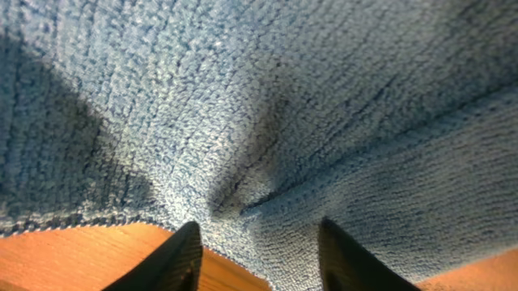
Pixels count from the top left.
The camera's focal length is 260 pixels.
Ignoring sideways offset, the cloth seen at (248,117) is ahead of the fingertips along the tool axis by 0.008m.
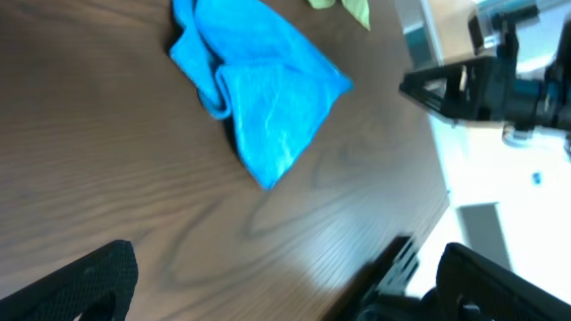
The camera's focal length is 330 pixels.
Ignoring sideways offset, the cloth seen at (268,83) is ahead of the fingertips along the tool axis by 0.302m.
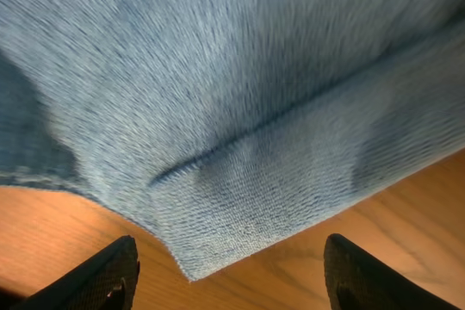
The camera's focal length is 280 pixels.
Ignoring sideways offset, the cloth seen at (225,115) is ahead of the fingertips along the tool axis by 0.048m.
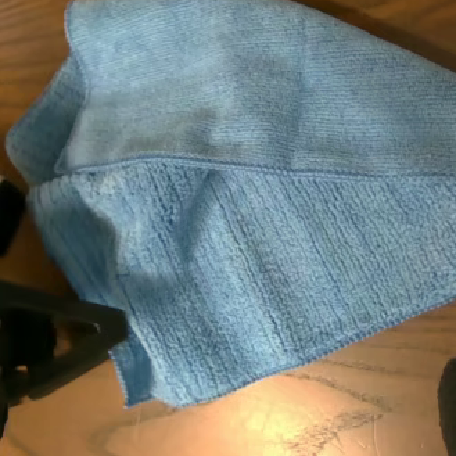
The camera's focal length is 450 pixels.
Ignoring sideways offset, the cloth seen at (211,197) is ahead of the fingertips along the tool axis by 0.157m.
